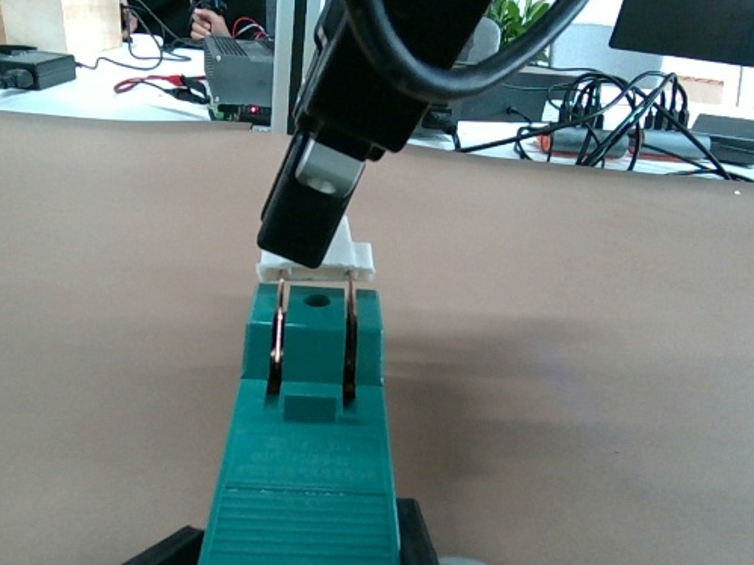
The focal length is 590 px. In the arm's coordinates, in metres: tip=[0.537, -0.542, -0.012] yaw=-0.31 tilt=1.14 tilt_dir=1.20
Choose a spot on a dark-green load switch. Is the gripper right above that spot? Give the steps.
Dark-green load switch: at (301, 485)
Spot straight below the gripper: (298, 531)
Gap right in the picture ~ -0.001 m
Gap up in the picture ~ -0.013 m (measured parallel to the ground, though from here the point appears above the landing spot)
Picture right, in the arm's axes = (cos(yaw), sin(yaw)) = (cos(-0.31), sin(-0.31)) = (0.952, -0.305)
Picture up, in the arm's axes = (-sin(yaw), cos(yaw)) = (0.305, 0.952)
Move = gap right * picture right + gap up * picture up = -0.001 * (0.952, -0.305) + (-0.013) * (0.305, 0.952) = (-0.005, -0.012) m
Goal = tip + move = (0.537, -0.542) + (-0.005, -0.012) = (0.532, -0.554) m
Distance to move = sqrt((-0.005)**2 + (-0.012)**2) = 0.013 m
Lined up (within 0.02 m)? 0.013 < 0.02, so yes
